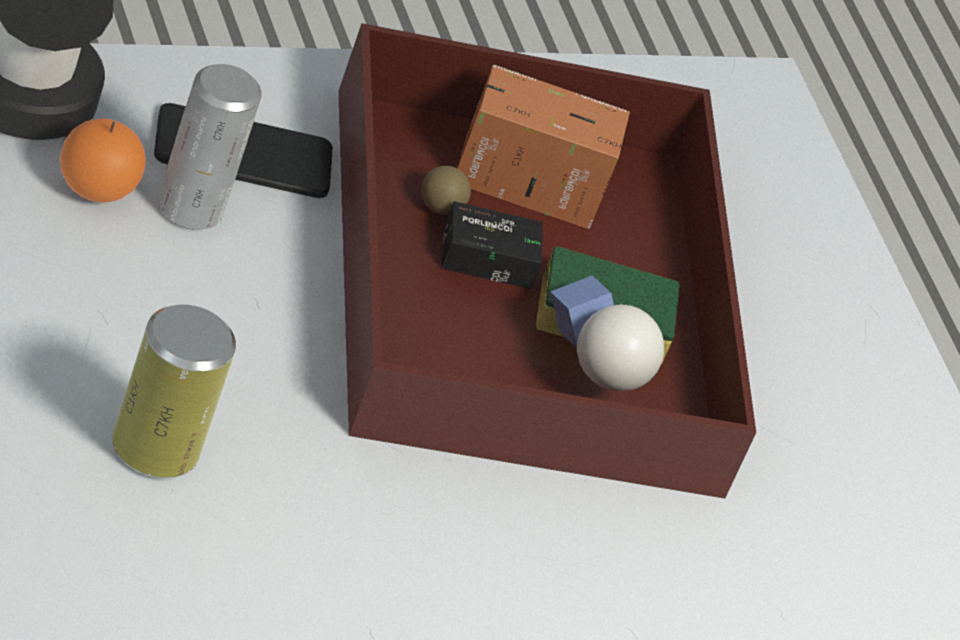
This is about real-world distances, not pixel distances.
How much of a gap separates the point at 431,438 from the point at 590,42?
1.800 meters

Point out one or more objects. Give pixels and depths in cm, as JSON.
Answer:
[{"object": "can", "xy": [173, 391], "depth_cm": 277.3}]

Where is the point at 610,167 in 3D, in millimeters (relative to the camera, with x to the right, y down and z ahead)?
(105, -123, 3126)

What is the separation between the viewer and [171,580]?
277.0cm

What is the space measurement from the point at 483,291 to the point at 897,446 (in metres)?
0.352

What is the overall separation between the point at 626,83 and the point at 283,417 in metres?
0.481

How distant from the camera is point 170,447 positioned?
2811mm

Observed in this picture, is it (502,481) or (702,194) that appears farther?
(702,194)

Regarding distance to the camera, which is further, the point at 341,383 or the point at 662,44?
the point at 662,44

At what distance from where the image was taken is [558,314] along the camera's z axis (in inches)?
119.09

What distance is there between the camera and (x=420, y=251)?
10.152 ft

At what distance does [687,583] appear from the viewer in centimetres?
291.5

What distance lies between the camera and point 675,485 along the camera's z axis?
9.775 feet

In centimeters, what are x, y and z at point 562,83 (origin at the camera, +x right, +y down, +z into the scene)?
(6.8, -19.6, 321.0)

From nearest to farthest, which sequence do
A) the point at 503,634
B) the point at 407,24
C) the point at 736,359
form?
1. the point at 503,634
2. the point at 736,359
3. the point at 407,24

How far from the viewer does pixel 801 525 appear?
2.995 meters

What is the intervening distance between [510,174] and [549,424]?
0.298 meters

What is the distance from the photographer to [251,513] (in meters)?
2.839
